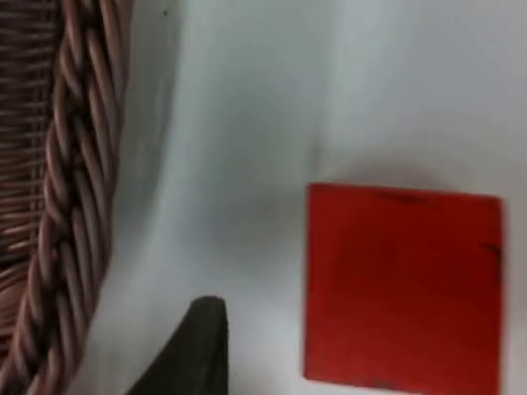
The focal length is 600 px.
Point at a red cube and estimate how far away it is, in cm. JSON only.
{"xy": [402, 285], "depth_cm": 14.8}
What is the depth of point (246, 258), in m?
0.20
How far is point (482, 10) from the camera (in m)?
0.20
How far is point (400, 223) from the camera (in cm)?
14.9
